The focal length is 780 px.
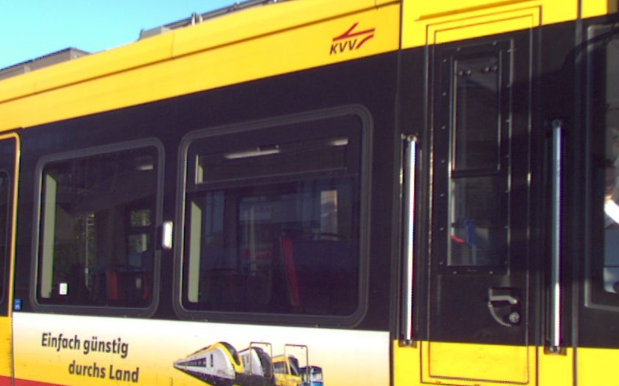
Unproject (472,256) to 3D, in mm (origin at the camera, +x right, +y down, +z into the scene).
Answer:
(843, 330, 4182)

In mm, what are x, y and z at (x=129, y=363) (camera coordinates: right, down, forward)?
(-1305, 1196, 5473)

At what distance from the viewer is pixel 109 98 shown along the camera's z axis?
5.93 meters

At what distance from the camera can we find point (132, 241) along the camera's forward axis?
9366 millimetres

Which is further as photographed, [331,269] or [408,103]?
[331,269]

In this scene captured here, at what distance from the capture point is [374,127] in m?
4.52

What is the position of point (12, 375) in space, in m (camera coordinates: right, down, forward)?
(-2.50, 1.48, 6.26)

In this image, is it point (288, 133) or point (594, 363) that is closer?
point (594, 363)

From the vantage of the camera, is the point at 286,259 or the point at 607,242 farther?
the point at 286,259

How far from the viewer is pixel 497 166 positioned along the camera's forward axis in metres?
4.16

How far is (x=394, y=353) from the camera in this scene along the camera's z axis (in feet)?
14.0

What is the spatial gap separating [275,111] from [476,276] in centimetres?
167

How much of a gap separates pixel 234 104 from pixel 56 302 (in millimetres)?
2366

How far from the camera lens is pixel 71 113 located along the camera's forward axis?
6.16m

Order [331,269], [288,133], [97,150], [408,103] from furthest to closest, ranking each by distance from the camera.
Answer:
[97,150], [331,269], [288,133], [408,103]

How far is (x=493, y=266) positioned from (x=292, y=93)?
1600 mm

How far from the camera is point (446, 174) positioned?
14.0 feet

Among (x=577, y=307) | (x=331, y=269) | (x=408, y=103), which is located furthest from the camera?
(x=331, y=269)

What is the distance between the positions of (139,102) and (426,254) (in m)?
2.60

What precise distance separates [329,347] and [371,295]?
381 mm

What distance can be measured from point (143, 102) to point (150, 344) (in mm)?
1734

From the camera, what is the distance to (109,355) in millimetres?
5573

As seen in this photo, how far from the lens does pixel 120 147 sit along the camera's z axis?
19.2ft
